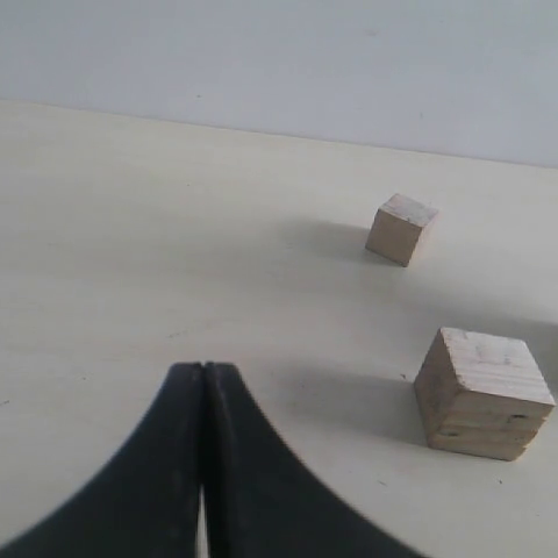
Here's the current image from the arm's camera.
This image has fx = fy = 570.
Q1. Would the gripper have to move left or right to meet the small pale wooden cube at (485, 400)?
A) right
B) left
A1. A

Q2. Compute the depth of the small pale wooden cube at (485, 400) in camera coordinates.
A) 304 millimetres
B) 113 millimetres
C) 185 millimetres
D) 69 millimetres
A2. A

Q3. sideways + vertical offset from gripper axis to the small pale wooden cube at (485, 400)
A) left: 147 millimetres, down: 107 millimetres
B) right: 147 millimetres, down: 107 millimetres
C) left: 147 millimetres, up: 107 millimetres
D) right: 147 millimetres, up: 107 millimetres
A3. B

